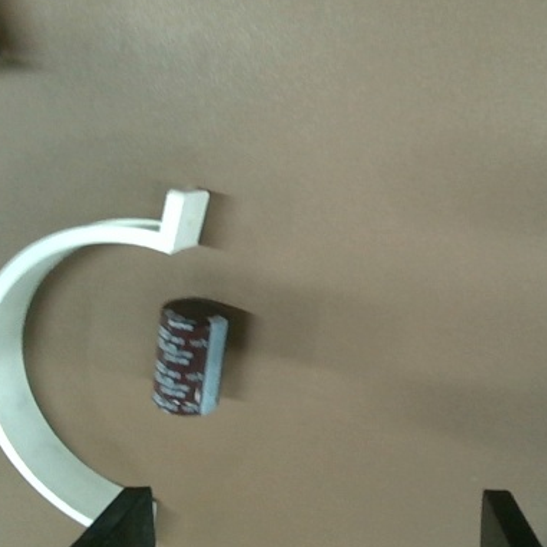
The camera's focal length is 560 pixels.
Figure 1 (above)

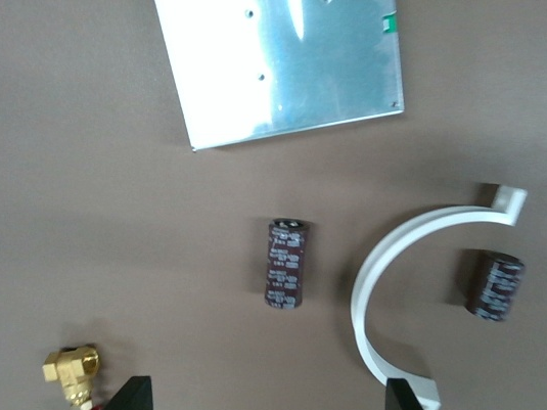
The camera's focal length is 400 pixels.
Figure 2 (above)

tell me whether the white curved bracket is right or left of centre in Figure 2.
right
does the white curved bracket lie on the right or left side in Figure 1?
left
